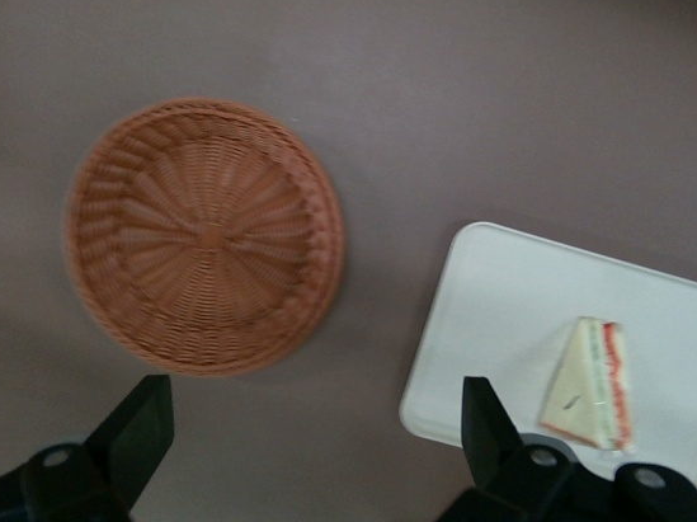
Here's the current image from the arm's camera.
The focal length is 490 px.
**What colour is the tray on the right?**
White

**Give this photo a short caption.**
Woven basket beside a sandwich on a tray

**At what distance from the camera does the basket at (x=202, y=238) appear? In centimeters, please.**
Around 55.1 centimeters.

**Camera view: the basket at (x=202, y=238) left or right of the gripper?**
Left.

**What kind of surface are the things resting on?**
They are on a plain, smooth greyish-brown surface.

